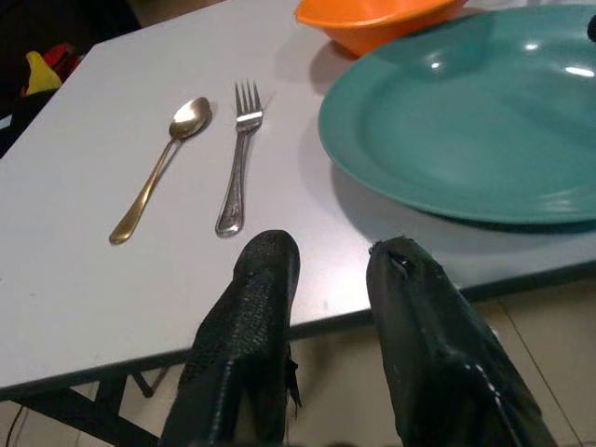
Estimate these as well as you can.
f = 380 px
- lens-to-surface at column 237, row 99 distance (m): 0.36
- the surface at column 401, row 91 camera distance (m): 0.29
- estimated depth of the surface at column 434, row 104 (m): 0.27
